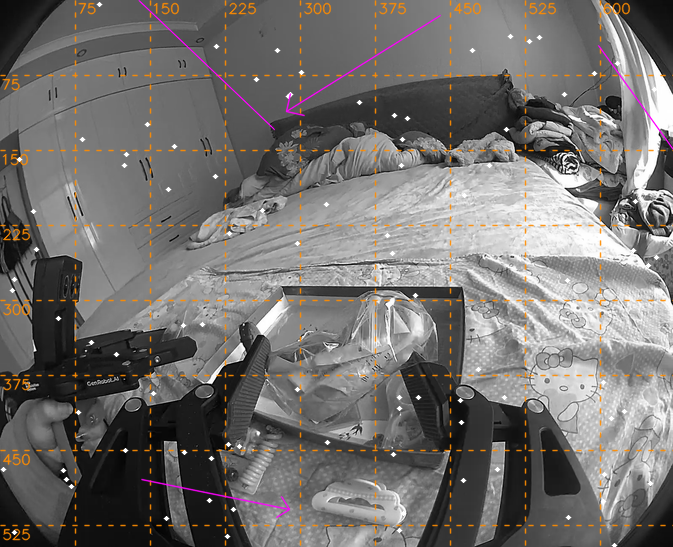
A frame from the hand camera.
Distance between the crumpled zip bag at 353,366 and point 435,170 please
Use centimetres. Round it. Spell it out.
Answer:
one hundred thirty centimetres
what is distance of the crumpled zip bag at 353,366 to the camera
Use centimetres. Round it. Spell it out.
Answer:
nine centimetres
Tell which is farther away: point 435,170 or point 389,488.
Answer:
point 435,170
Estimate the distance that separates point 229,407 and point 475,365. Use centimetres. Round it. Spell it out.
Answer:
twenty-six centimetres
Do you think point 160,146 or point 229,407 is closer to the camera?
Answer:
point 229,407
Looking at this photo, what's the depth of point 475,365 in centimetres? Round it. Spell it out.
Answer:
twenty-four centimetres
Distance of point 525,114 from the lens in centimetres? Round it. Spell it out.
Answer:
one hundred five centimetres
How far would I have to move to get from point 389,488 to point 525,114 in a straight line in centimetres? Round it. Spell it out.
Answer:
one hundred ninety centimetres
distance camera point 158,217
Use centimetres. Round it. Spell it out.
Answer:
one hundred ninety-five centimetres
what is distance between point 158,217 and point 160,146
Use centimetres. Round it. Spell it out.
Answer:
seventy-two centimetres
